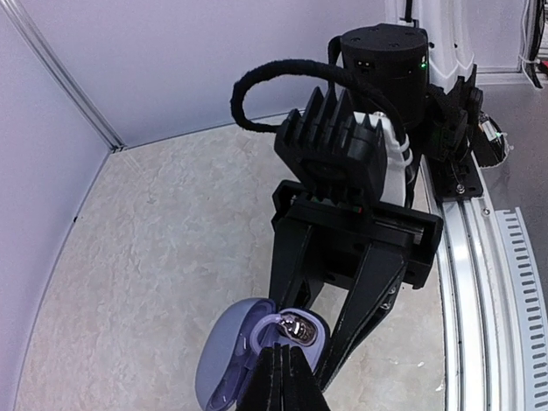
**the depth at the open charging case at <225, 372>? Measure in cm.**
about 11.3 cm

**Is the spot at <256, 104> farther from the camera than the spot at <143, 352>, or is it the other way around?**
the spot at <256, 104>

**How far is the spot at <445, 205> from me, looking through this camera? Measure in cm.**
about 36.2 cm

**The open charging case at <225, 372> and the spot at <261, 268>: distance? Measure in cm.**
about 28.5 cm

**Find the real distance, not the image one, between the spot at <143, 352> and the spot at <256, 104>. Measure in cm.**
about 53.6 cm

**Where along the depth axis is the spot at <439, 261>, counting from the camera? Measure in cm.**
about 32.3 cm

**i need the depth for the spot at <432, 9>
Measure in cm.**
about 17.2 cm

